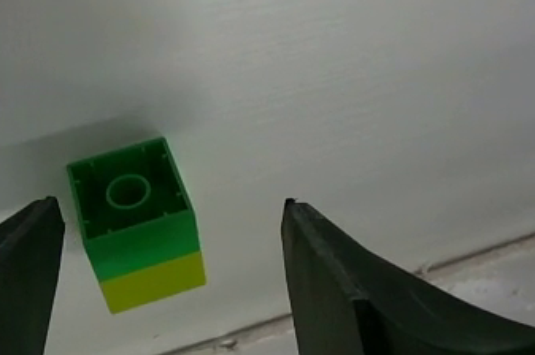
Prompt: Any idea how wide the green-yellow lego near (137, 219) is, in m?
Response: 0.031 m, roughly.

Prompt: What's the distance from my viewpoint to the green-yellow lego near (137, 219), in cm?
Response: Its depth is about 17.6 cm.

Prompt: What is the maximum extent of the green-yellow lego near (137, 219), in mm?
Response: About 48 mm, I think.

